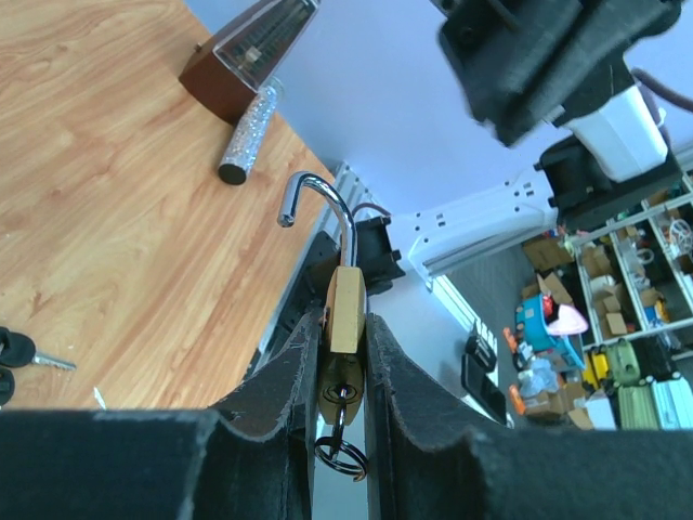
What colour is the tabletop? Light brown, with a wood grain.
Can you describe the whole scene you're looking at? My dark gripper fingers are holding a brass padlock with its shackle open and a key in it, near the edge of a wooden table. On the table are some keys with black heads, a glittery cylinder with a dark end and a dark brown object with a clear cover. Beyond the table there are white and black robot arm parts, a pale wall, and shelves and a floor cluttered with boxes and other items.
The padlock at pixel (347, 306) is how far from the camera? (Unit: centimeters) 12.8
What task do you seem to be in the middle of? I seem to be handling an open padlock that has a key in it, perhaps to lock or unlock it.
